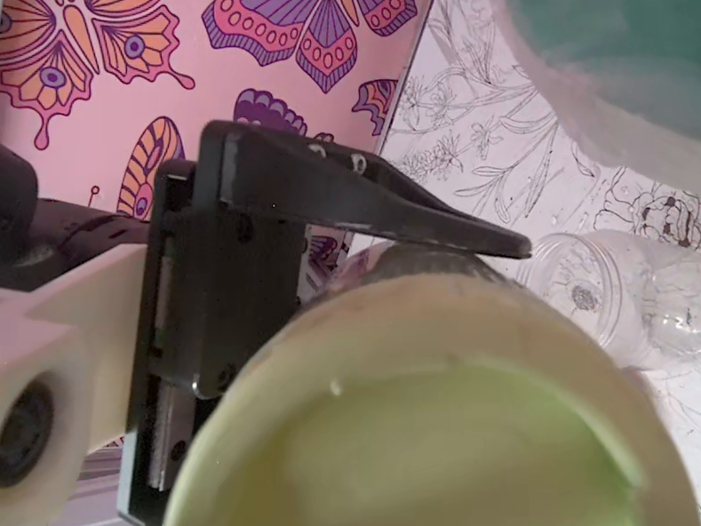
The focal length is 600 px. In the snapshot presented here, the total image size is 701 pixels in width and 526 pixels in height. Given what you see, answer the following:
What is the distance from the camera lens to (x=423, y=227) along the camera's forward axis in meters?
0.158

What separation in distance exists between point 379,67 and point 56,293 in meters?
0.652

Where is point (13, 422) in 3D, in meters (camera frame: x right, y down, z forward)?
(-0.055, 0.025, 0.109)

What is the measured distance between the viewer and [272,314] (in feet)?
0.585

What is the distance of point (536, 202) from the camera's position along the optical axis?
48.8cm

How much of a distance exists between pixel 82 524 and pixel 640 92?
44.8 centimetres

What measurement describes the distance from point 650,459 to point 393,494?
0.122 feet

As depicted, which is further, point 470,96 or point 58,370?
point 470,96

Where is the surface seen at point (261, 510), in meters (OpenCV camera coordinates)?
(-0.012, 0.034, 0.091)

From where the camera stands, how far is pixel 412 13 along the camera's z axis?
2.370 feet

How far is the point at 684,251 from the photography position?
35.7 cm

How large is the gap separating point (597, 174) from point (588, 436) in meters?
0.399

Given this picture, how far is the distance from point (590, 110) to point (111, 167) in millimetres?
617

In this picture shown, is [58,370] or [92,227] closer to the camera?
[58,370]

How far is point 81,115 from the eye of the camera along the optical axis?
2.094 feet

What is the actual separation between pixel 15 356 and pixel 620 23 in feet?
0.553

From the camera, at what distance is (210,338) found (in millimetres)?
168

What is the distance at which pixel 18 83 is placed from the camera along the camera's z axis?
60.5cm

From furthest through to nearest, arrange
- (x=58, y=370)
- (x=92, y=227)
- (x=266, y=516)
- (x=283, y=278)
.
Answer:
(x=92, y=227) → (x=283, y=278) → (x=58, y=370) → (x=266, y=516)

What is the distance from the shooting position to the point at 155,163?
68.6cm

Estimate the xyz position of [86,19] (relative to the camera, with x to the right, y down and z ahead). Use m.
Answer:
(-0.244, -0.217, 0.601)

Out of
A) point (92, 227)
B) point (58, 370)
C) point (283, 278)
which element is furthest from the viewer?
point (92, 227)

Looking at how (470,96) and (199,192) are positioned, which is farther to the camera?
(470,96)
